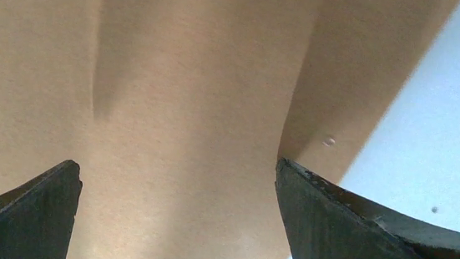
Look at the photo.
1. How far should I advance the hand so its fingertips are level with the tan board located at column 180, row 48?
(A) 1.1 inches (B) 0.3 inches (C) 0.6 inches
A
